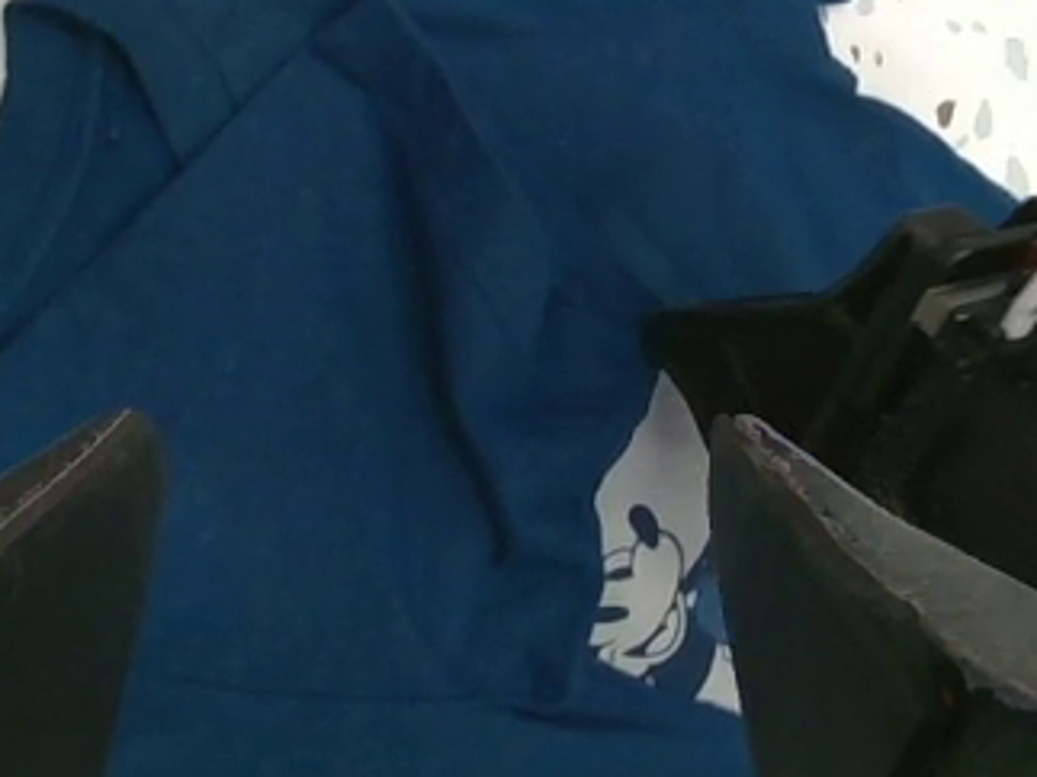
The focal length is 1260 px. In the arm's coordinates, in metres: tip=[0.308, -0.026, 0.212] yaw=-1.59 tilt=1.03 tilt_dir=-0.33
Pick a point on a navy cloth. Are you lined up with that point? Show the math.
Navy cloth: pixel (447, 78)
Where the gripper would land if lowered vertically: (105, 401)
Offset right in the picture ≈ 0.097 m
Offset up in the picture ≈ 0.096 m
Picture right, in the arm's axes = (cos(yaw), sin(yaw)) = (cos(-1.59), sin(-1.59)) = (-0.019, -1.000)
Picture up, in the arm's axes = (-sin(yaw), cos(yaw)) = (1.000, -0.019)
Move = offset right × picture right + offset up × picture up = 0.097 × (-0.019, -1.000) + 0.096 × (1.000, -0.019) = (0.094, -0.099) m
New position = tip + move = (0.308, -0.026) + (0.094, -0.099) = (0.402, -0.125) m
Distance to move = √(0.094² + (-0.099)²) = 0.137 m
Lined up (within 0.02 m)? 0.137 ≥ 0.02, so no
